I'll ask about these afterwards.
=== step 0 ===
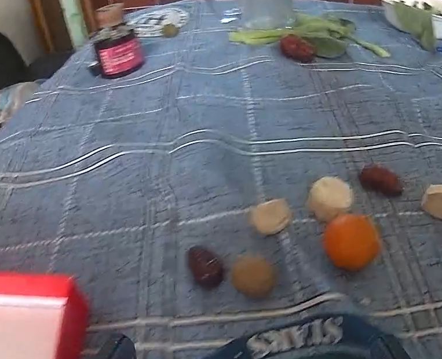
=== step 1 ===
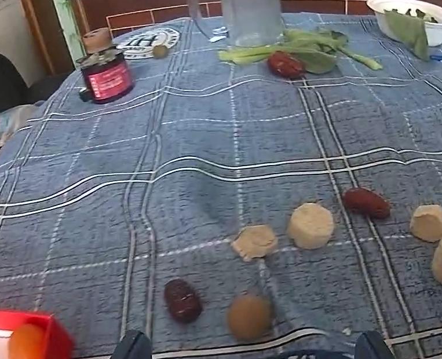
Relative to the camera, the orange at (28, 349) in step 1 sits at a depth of 15.3 cm.
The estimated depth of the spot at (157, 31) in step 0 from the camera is 53.2 cm.
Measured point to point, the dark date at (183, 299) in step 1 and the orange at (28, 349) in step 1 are 9.1 cm apart.
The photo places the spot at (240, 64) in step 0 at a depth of 40.2 cm.
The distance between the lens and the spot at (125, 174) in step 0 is 27.4 cm.
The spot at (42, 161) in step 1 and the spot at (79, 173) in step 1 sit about 6.6 cm from each other.
